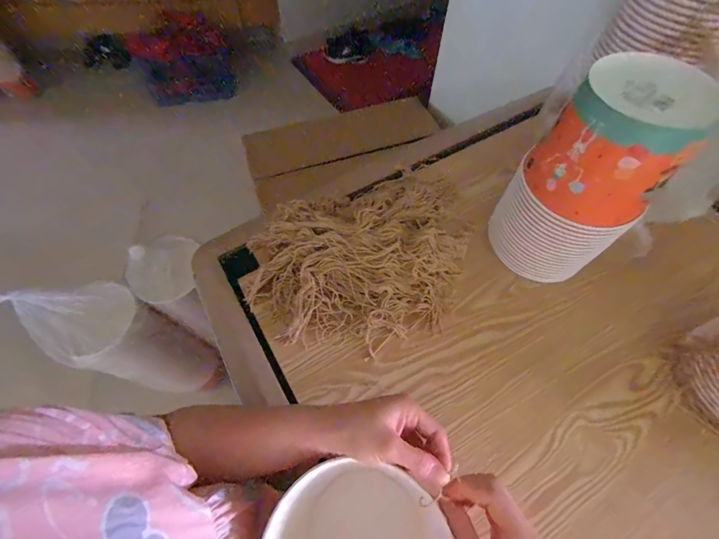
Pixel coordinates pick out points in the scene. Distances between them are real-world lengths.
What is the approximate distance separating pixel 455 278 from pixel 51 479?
0.491m

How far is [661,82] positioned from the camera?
0.355 meters

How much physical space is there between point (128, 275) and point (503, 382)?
0.699 metres

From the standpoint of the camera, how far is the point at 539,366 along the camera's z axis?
1.596ft

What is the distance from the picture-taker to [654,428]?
449mm

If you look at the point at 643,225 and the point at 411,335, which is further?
the point at 643,225

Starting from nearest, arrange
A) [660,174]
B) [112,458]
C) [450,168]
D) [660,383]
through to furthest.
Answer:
1. [112,458]
2. [660,174]
3. [660,383]
4. [450,168]

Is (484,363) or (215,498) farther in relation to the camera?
(484,363)

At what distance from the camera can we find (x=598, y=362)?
1.588 ft

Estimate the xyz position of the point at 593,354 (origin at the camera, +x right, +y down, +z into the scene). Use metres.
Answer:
(0.337, 0.122, 0.491)

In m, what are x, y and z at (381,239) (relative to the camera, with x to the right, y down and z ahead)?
(0.033, -0.045, 0.509)

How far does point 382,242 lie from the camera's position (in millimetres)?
506

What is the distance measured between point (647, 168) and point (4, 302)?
2.997ft

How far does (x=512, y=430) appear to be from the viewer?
0.446 metres

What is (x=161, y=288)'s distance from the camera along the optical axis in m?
0.719

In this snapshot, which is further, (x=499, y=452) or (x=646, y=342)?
(x=646, y=342)

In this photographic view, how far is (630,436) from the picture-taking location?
44.3 cm

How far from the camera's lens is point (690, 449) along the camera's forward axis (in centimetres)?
44.3

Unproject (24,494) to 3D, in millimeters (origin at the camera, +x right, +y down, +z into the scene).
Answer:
(-191, 128, 194)

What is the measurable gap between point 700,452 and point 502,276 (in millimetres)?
330

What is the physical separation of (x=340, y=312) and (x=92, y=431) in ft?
1.008

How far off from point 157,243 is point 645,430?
2.767ft

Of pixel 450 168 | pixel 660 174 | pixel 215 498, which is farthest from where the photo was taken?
pixel 450 168
